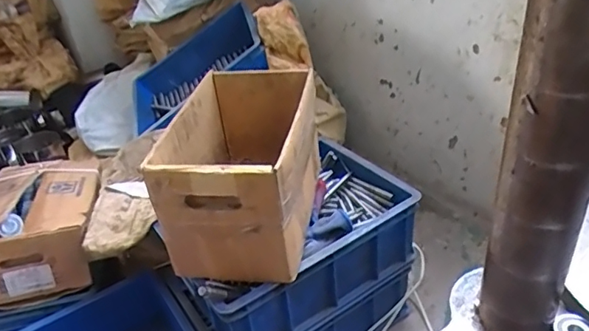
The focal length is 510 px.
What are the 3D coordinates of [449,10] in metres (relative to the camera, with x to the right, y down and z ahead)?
(0.326, -0.326, 1.069)

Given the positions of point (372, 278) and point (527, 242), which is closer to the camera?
point (527, 242)

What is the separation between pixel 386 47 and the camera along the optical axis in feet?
4.170

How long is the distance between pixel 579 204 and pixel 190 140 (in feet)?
1.940

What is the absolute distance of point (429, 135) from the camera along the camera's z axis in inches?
49.91

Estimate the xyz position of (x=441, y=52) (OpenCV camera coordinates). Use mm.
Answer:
(327, -251, 1125)

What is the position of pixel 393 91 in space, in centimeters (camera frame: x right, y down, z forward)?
(25.5, -19.0, 131.0)

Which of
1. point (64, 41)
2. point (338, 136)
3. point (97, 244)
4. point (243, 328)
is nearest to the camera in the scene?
point (243, 328)

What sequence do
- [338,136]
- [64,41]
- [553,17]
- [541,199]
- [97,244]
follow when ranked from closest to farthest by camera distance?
[553,17] < [541,199] < [97,244] < [338,136] < [64,41]

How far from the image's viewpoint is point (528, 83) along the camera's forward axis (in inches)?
13.07

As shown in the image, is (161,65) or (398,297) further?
(161,65)

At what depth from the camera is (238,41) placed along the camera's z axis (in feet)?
4.472

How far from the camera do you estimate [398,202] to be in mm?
883

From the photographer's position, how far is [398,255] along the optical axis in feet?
2.982

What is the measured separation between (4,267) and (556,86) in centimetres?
90.7

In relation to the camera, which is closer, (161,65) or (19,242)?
(19,242)

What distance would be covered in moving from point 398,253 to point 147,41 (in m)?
1.057

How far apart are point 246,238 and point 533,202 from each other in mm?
410

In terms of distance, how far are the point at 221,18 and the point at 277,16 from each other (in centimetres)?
26.5

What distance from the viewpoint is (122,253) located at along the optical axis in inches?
35.90

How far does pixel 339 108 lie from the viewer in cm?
133.4

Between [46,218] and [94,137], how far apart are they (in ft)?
1.538

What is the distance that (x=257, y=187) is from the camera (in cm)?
64.5
